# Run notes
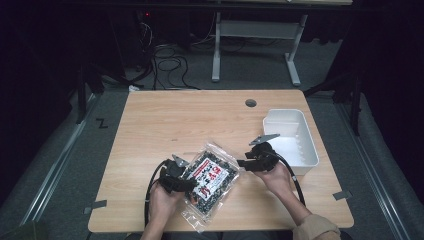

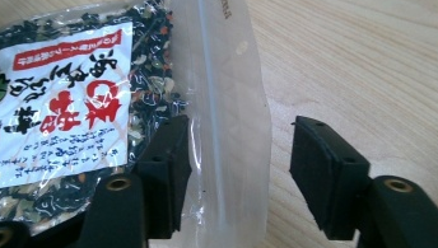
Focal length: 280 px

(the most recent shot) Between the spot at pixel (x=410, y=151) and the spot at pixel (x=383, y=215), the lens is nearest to the spot at pixel (x=383, y=215).
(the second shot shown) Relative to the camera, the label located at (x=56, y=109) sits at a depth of 16 cm.
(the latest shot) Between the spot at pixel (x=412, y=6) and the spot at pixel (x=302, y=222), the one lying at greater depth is the spot at pixel (x=412, y=6).
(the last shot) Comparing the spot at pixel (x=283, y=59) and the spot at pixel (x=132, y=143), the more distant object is the spot at pixel (x=283, y=59).
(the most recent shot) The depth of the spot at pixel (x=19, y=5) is 23 cm.
